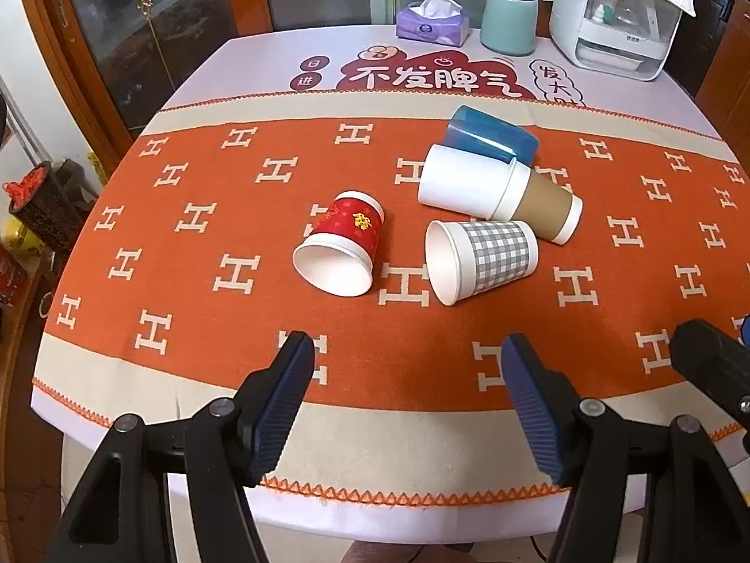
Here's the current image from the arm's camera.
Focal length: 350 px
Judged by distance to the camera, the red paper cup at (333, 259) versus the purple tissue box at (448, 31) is closer.
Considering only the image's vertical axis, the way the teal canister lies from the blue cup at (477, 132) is up.
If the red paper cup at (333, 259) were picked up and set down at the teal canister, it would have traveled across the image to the right.
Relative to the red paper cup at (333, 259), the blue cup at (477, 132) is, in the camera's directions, 14.6 cm right, 14.3 cm up and 8.2 cm forward.
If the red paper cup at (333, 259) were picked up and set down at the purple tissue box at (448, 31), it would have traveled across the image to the right.
